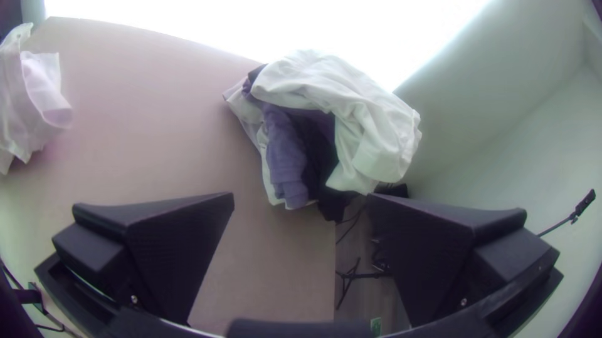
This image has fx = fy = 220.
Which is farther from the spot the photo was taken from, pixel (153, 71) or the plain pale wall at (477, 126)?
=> The plain pale wall at (477, 126)
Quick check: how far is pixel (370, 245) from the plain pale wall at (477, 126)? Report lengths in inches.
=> 44.7 in
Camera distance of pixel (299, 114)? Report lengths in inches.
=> 13.5 in
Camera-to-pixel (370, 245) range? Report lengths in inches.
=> 57.4 in
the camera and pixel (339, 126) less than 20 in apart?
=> Yes
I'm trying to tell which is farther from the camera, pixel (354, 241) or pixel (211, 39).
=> Pixel (354, 241)
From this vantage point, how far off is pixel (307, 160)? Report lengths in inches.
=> 13.5 in
